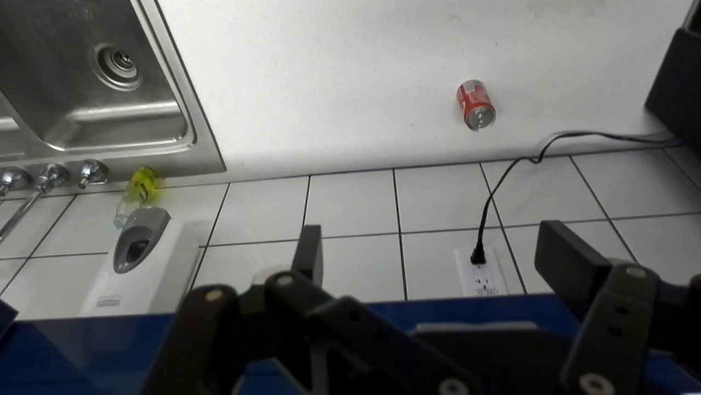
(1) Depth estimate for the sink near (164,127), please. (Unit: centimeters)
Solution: 96.3cm
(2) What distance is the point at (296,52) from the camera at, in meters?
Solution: 0.766m
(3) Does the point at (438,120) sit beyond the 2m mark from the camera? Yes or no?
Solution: no
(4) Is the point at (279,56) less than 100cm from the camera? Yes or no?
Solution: yes
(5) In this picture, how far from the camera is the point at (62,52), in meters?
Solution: 0.902m
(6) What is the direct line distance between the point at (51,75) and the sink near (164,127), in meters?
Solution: 0.273m
